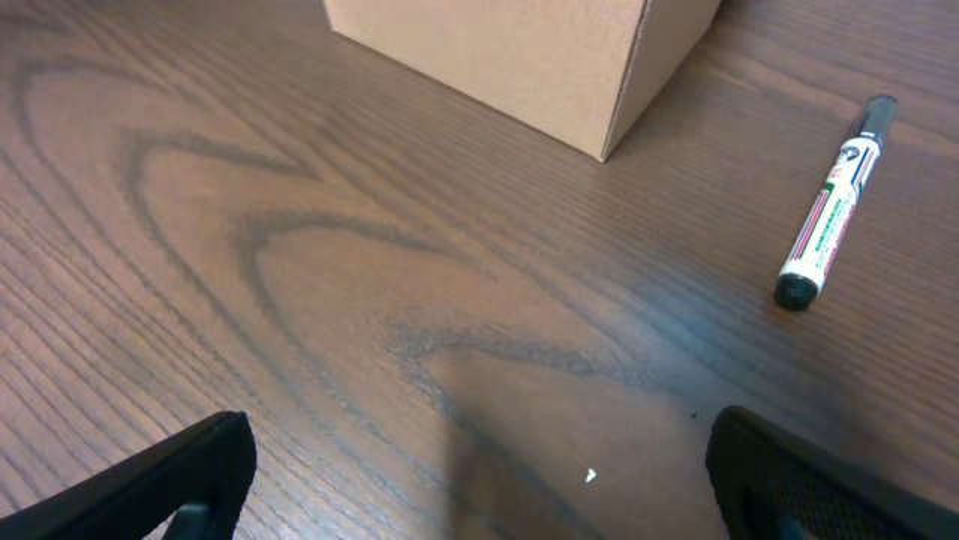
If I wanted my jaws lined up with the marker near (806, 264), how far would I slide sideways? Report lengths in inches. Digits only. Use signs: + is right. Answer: 5.2
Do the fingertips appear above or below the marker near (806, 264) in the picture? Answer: below
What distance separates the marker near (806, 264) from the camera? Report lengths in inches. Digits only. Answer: 7.6
